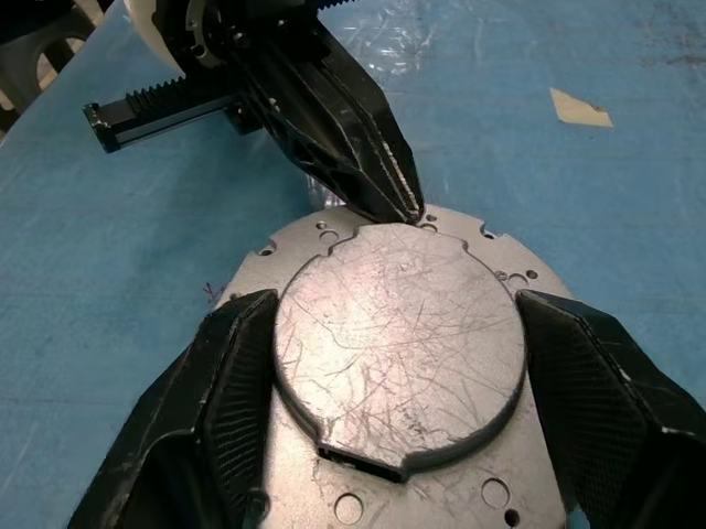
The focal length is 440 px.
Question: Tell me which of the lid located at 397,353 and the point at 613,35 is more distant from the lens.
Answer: point at 613,35

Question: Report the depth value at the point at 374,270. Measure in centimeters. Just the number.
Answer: 10.0

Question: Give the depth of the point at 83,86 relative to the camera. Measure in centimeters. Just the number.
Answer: 23.3

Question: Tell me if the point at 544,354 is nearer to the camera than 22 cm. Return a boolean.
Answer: True

